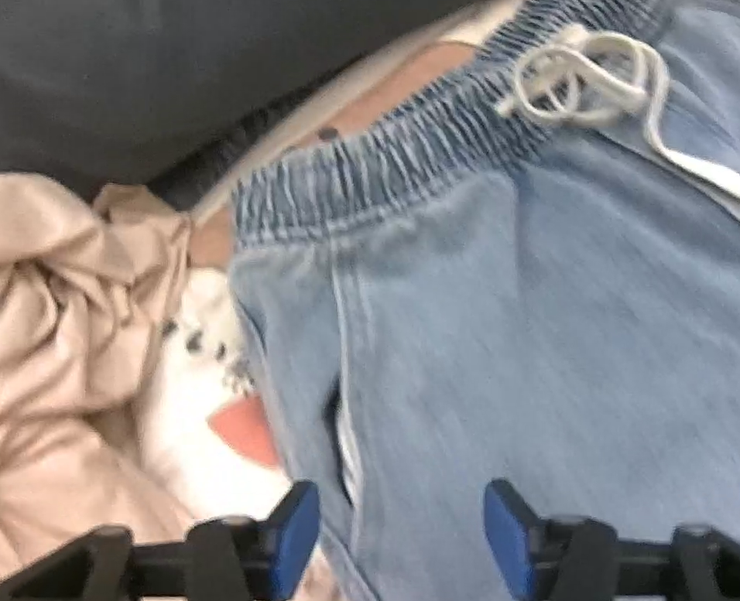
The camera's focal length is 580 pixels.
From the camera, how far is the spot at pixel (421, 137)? 24.0 cm
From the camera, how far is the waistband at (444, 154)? 24.2 cm
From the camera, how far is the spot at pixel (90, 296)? 22.2 cm
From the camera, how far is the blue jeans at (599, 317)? 22.0 cm
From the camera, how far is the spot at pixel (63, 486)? 18.4 cm
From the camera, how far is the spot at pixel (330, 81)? 29.5 cm
